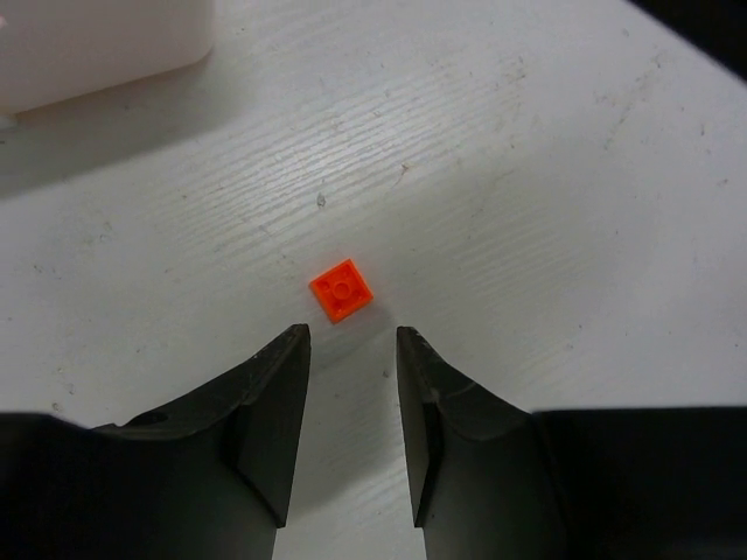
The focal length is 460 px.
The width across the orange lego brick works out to 0.7 inches.
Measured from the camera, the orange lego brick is 6.1 inches away.
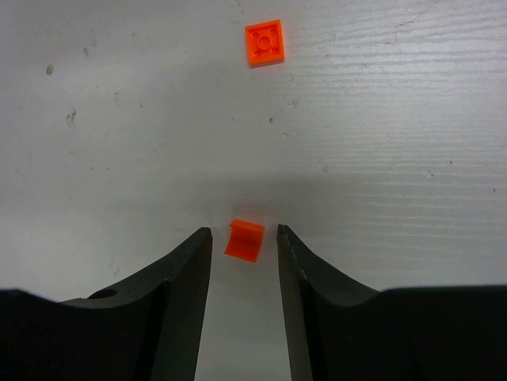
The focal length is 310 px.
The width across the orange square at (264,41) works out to 0.6 inches.
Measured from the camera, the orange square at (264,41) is 5.4 inches away.
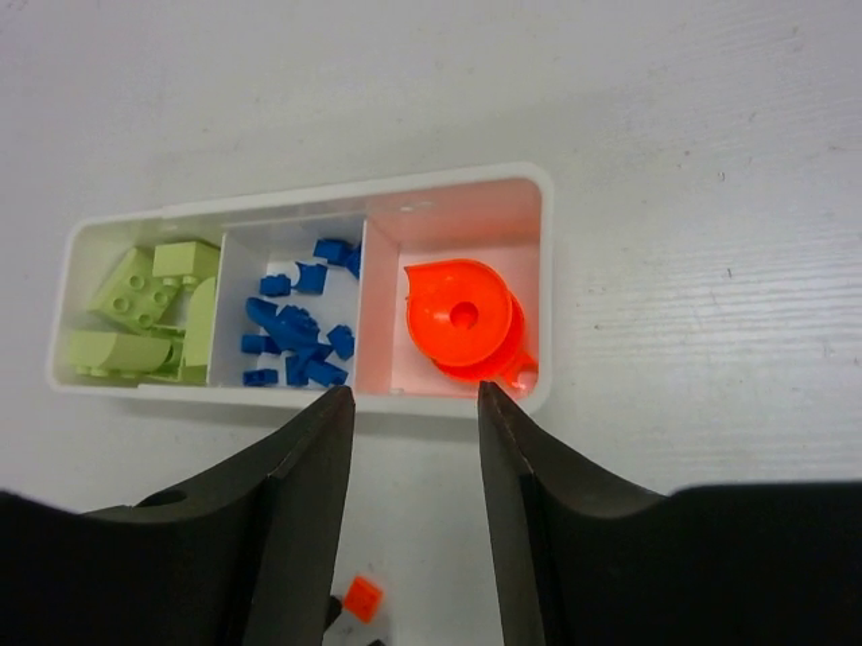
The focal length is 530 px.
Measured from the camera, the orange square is 10.4 inches away.
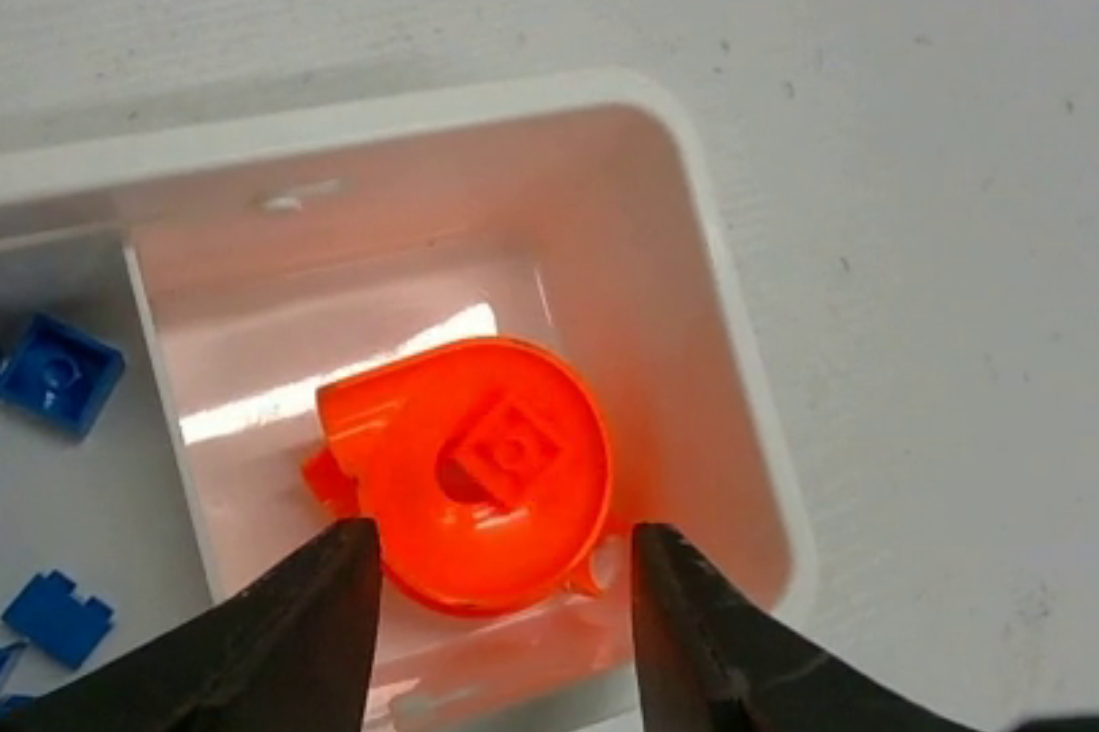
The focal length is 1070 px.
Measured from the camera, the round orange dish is 7.3 inches away.
